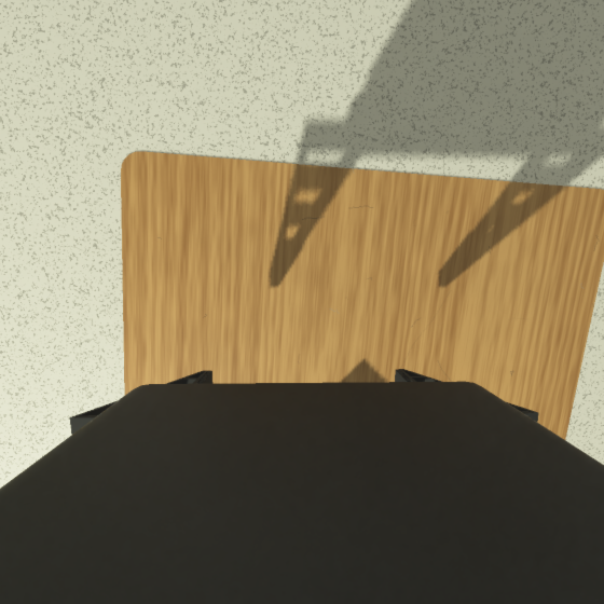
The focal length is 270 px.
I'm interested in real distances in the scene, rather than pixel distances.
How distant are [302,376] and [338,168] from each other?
0.132 metres

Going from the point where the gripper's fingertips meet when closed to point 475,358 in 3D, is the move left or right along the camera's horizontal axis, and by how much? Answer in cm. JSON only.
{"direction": "right", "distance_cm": 11.3}

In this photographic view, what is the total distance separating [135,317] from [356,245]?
14.6 centimetres

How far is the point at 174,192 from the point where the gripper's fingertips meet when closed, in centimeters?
13.2

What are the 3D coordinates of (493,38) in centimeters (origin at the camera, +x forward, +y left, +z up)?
(15.3, -10.9, 15.0)

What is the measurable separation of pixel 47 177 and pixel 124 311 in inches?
3.48

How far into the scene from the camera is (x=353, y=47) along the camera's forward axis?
0.500 ft

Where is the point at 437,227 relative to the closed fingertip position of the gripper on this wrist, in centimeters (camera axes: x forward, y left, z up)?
(2.3, -8.2, 8.7)

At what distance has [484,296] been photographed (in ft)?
0.566

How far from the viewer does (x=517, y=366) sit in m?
0.179

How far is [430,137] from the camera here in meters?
0.160

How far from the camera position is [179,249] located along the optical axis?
0.540 feet

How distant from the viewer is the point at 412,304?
0.565 feet

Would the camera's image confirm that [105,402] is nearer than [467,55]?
No

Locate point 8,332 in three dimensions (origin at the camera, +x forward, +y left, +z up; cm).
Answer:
(17.0, 18.6, -1.9)

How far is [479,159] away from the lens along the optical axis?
162 mm

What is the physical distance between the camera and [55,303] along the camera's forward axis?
0.551 feet

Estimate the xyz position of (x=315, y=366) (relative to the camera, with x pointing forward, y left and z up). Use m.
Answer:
(0.176, -0.009, -0.042)

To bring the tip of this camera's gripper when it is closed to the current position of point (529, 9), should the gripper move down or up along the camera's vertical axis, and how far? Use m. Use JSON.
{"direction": "up", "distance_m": 0.206}

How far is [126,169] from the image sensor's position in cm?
15.8

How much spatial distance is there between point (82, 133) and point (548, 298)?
0.991ft

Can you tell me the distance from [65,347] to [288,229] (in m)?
0.161

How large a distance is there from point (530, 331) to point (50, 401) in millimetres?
318
